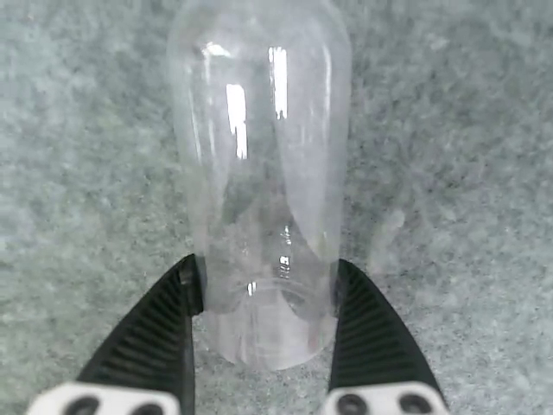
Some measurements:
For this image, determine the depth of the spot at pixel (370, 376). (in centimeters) About 8.5 centimetres.
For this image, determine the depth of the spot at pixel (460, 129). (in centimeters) About 12.9 centimetres.
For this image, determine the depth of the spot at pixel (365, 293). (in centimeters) About 11.4 centimetres.
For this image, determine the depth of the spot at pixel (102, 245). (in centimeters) About 14.2 centimetres.
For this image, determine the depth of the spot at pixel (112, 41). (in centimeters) About 11.8 centimetres.
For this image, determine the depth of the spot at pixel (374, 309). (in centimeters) About 10.6 centimetres.
